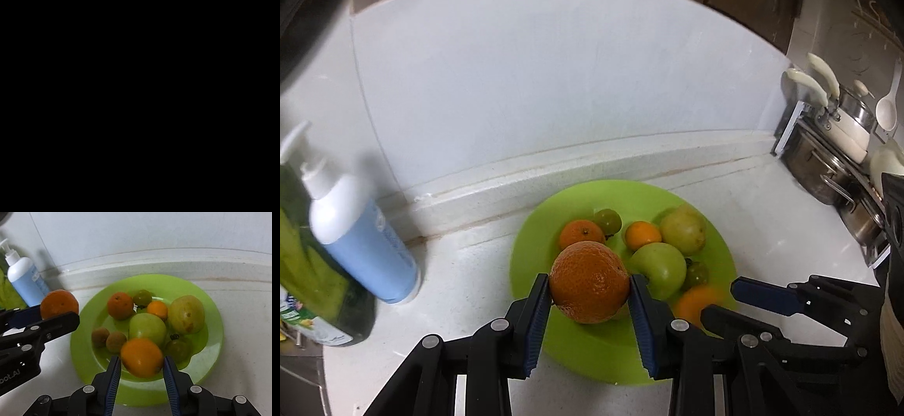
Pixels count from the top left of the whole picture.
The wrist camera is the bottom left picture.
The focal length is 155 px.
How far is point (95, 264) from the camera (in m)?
0.290
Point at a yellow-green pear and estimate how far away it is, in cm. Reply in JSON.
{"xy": [187, 314], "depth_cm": 17.4}
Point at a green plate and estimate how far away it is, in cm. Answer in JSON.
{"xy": [212, 311], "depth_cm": 20.4}
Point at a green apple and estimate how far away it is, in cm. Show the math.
Pixel: (147, 328)
Endpoints: (129, 324), (166, 333)
Apparent size = sqrt((166 - 129)^2 + (333 - 324)^2) = 38 px
True size ≈ 4.6 cm
Depth = focal length * true size / apparent size = 155 * 4.6 / 38 = 18.8 cm
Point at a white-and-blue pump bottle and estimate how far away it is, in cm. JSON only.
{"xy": [24, 279], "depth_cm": 21.5}
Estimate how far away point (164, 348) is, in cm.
18.4
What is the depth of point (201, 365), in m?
0.164
